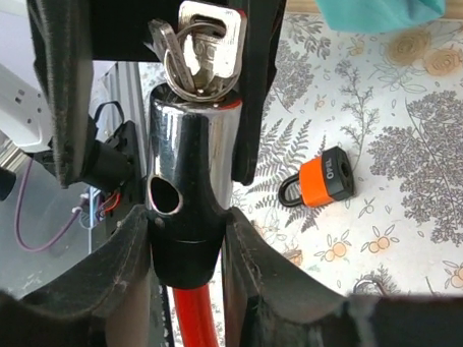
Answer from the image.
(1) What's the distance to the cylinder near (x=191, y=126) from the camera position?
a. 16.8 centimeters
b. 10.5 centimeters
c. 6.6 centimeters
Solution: b.
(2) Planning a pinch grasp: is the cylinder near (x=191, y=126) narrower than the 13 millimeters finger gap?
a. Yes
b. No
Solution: b.
